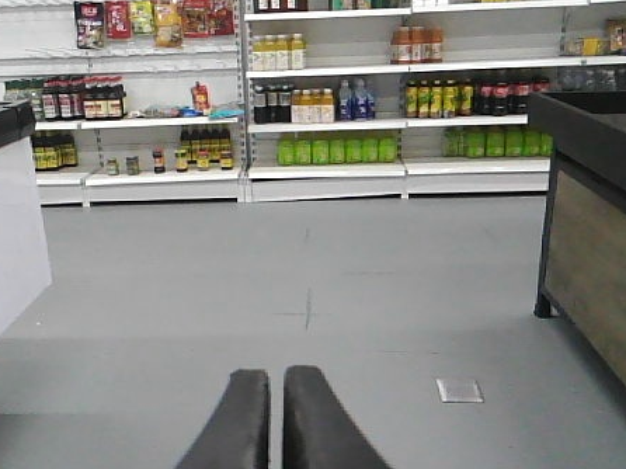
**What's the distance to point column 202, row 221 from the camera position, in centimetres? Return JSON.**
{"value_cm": 360.5}

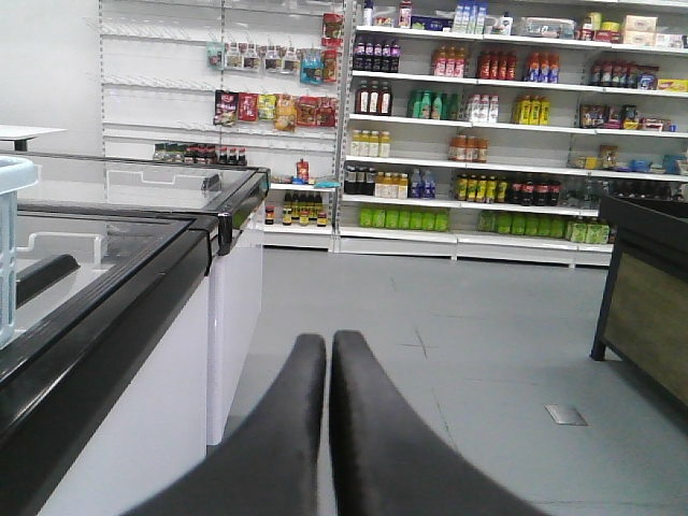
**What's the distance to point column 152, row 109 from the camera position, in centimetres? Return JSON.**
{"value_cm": 406.1}

